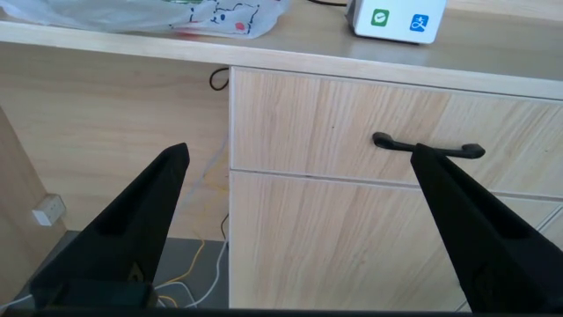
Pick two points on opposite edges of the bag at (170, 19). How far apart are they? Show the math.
True span: about 23.6 cm
Opposite edges: (25, 19), (276, 19)
Span in the image = 276 - 25 = 251 px
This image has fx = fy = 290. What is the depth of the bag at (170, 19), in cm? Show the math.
Distance from the camera = focal length * true span / span in the image = 290 * 23.6 / 251 = 27.3 cm
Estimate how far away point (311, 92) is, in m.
0.294
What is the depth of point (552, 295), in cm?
6.3
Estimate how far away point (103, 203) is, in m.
1.083
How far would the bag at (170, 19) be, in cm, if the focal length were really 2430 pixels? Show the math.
Distance from the camera = focal length * true span / span in the image = 2430 * 23.6 / 251 = 228.5 cm
